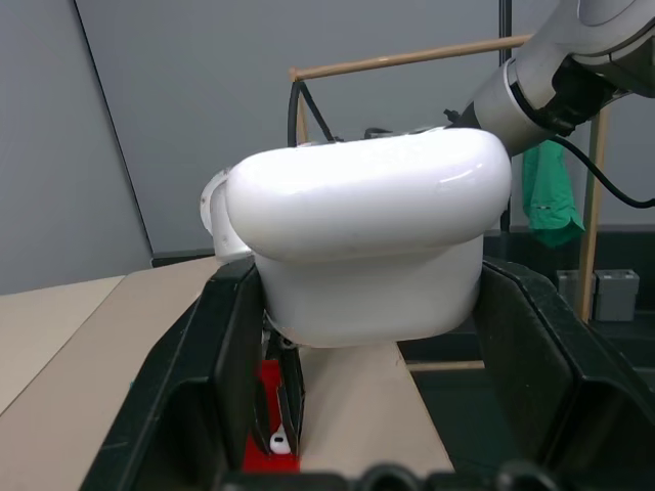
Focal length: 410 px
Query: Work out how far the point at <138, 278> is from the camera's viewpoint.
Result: The point at <138, 278> sits about 639mm away.
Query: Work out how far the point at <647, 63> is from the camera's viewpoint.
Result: The point at <647, 63> sits about 227mm away.
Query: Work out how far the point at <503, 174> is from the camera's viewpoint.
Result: The point at <503, 174> sits about 70mm away.
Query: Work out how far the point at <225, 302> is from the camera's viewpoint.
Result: The point at <225, 302> sits about 75mm away.
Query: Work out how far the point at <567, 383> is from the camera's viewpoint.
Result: The point at <567, 383> sits about 59mm away.
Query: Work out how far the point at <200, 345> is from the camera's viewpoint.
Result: The point at <200, 345> sits about 65mm away.
